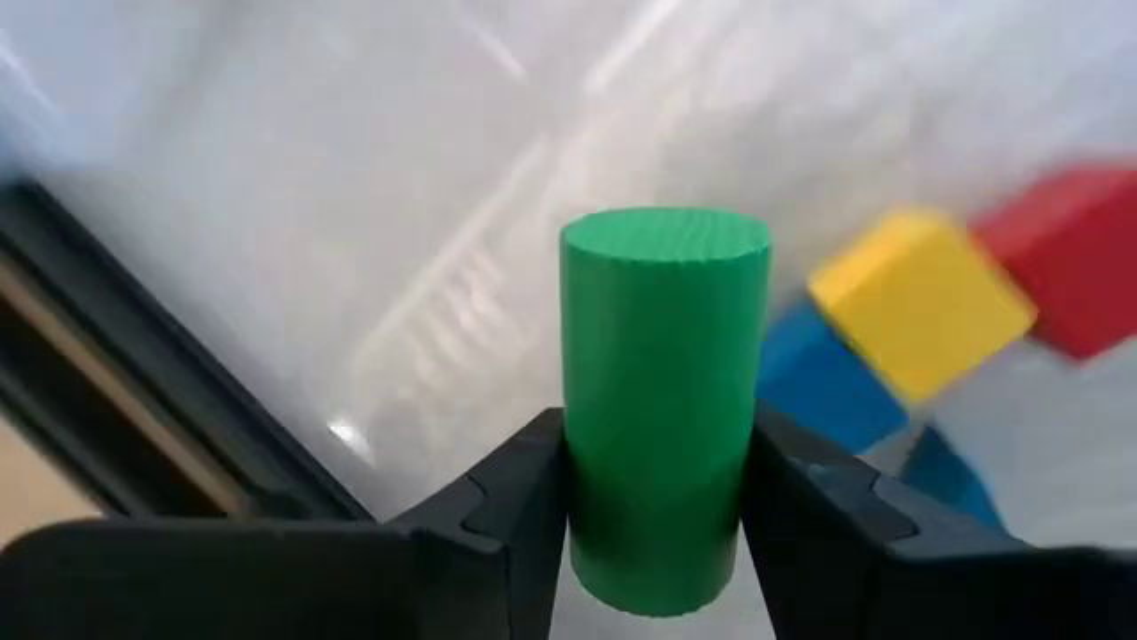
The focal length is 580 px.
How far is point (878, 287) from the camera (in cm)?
12.0
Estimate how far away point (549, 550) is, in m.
0.08
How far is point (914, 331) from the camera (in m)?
0.12
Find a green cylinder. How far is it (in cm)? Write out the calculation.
Location: (663, 418)
Edges: (564, 412), (754, 412)
Size in the image = 754 − 564 = 190 px
Actual size ≈ 2.7 cm
Depth = focal length × actual size ÷ size in the image = 580 × 2.7 ÷ 190 = 8.2 cm
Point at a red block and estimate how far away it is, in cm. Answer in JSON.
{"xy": [1081, 253], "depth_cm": 11.2}
